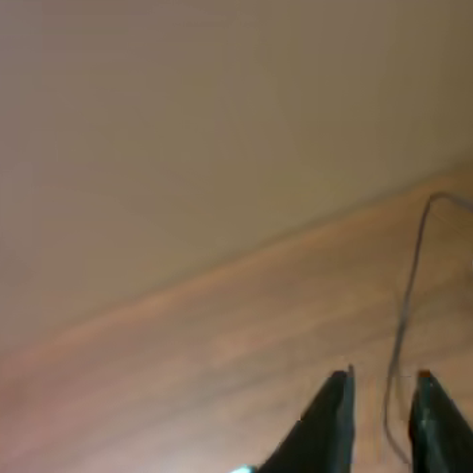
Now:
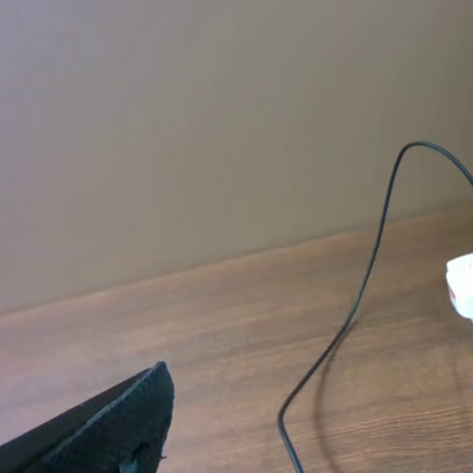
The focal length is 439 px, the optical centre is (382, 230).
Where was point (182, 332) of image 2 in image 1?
[259, 340]
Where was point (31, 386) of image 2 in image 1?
[156, 404]
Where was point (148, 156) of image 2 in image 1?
[170, 186]
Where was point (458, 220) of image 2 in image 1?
[467, 190]
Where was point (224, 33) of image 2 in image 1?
[220, 64]
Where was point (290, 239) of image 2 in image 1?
[314, 222]
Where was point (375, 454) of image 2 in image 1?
hidden
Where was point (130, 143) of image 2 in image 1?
[149, 179]
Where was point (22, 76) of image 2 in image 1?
[24, 144]
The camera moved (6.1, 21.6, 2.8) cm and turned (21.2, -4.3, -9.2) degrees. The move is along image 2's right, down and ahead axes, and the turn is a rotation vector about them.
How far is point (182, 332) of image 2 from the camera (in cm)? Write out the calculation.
Same point in image 1: (259, 340)
Lens distortion: small
With the camera's turn undone = (259, 340) rotated by (-21.2, 4.3, 9.2) degrees = (243, 511)
Disparity in y = 511 - 332 = 179 px
Pixels from centre = 511 - 230 = 281 px
Depth = (focal length · move down - pixels from centre · move ahead) / disparity = (439 · 21.6 - 281 · 2.8) / 179 = (9482.4 - 786.8) / 179 = 8695.6 / 179 = 48.6 cm
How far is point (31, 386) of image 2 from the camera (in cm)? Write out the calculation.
Same point in image 1: (156, 404)
Lens distortion: too large to triangulate
Depth ≈ 45.6 cm
